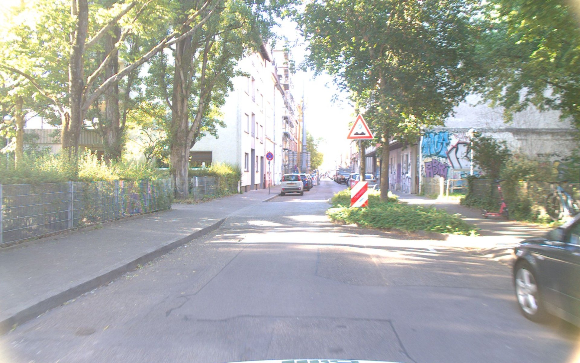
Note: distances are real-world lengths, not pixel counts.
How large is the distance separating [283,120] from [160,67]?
4493cm

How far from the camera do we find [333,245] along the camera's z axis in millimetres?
10589

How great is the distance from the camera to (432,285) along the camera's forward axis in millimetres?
7038

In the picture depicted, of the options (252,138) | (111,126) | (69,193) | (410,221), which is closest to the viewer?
(69,193)

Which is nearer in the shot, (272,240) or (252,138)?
(272,240)

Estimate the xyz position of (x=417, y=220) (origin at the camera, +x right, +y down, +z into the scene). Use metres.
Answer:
(3.26, 1.04, 12.89)

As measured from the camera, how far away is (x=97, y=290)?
22.8ft

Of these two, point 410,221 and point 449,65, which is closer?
point 410,221

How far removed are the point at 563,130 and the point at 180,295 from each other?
1218 inches

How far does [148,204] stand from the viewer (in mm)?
16190

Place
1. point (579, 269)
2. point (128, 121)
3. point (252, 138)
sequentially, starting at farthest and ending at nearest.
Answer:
point (252, 138) > point (128, 121) > point (579, 269)

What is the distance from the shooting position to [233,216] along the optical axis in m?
17.1

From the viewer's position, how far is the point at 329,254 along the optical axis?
9559mm

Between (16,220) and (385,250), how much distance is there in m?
7.18

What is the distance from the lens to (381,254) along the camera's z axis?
968cm

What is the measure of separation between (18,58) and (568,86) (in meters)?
20.3

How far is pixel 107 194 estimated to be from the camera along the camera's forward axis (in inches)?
520

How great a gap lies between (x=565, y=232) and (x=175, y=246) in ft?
26.0

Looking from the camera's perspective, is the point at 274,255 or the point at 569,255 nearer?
the point at 569,255

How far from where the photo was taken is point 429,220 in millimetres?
12752

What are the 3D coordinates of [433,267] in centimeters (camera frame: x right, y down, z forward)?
(236, 144, 830)

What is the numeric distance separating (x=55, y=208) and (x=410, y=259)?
7.52 metres

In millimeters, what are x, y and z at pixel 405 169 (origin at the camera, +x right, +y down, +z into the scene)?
(8581, -671, 37761)
